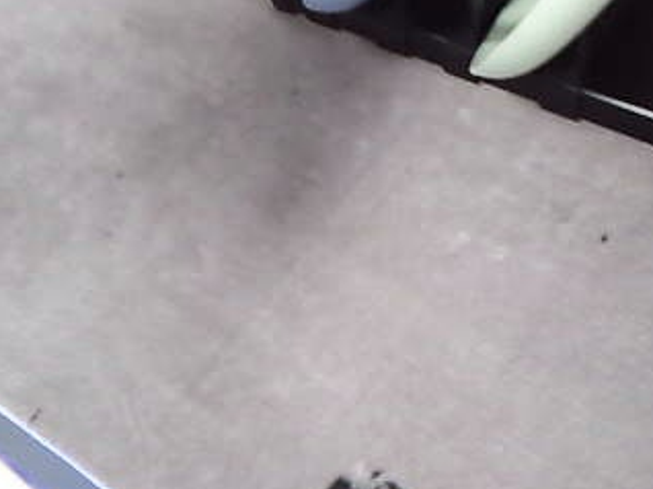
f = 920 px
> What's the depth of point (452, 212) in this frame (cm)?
Approximately 51.6 cm.
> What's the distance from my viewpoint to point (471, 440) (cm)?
Somewhere near 45.2 cm.
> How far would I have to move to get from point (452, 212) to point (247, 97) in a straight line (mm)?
161 mm
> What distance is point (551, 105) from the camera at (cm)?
Roughly 52.5 cm.
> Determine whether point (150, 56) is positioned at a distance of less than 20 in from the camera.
nope
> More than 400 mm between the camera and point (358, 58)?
yep
